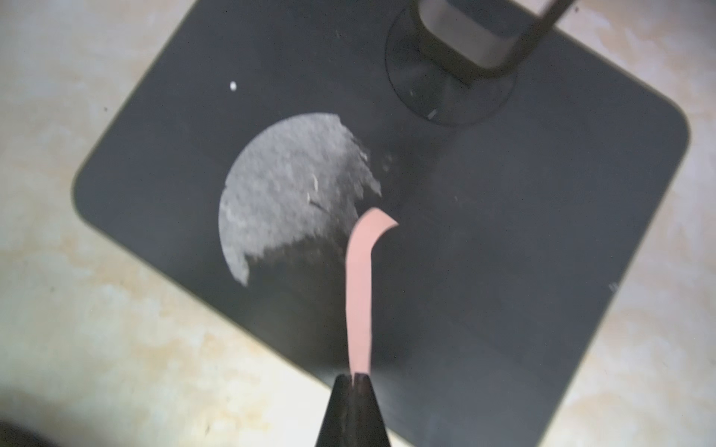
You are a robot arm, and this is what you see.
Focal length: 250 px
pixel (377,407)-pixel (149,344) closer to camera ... Pixel (377,407)
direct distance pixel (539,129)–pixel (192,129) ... 0.16 meters
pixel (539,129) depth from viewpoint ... 0.11 meters
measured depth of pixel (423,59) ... 0.11 meters
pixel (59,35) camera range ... 0.12 meters
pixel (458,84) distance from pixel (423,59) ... 0.02 meters
